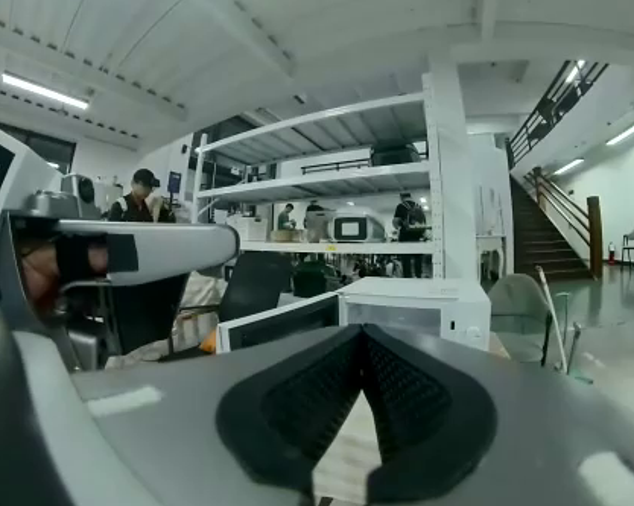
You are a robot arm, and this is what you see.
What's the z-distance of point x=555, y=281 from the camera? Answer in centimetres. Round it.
Approx. 250 cm.
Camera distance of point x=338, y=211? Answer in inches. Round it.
Approx. 57 in.
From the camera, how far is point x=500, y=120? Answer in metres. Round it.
Approx. 4.47 m.
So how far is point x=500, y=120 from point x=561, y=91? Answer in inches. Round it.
Approx. 106 in.
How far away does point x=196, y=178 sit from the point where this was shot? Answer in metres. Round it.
Approx. 1.94 m.
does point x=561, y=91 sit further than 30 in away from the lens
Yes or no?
Yes.
